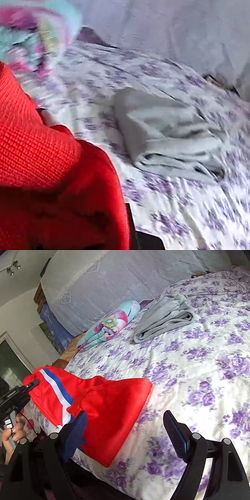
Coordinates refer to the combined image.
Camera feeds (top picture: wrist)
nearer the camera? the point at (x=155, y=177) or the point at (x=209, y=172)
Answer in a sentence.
For the point at (x=155, y=177) versus the point at (x=209, y=172), closer to the camera is the point at (x=155, y=177).

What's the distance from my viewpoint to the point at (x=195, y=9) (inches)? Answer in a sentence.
The estimated depth of the point at (x=195, y=9) from the camera is 35.0 inches.

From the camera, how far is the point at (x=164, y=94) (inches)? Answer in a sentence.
The range from the camera to the point at (x=164, y=94) is 33.6 inches.

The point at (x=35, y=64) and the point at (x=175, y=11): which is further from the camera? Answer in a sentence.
Of the two, the point at (x=35, y=64) and the point at (x=175, y=11), the farther is the point at (x=175, y=11).

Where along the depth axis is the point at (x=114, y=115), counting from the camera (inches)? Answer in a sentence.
The distance between the camera and the point at (x=114, y=115) comes out to 23.6 inches.

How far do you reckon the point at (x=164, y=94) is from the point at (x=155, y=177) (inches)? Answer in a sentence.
The estimated distance from the point at (x=155, y=177) to the point at (x=164, y=94) is 16.6 inches.

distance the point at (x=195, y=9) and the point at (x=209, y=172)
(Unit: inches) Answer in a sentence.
The distance separating the point at (x=195, y=9) and the point at (x=209, y=172) is roughly 23.3 inches.

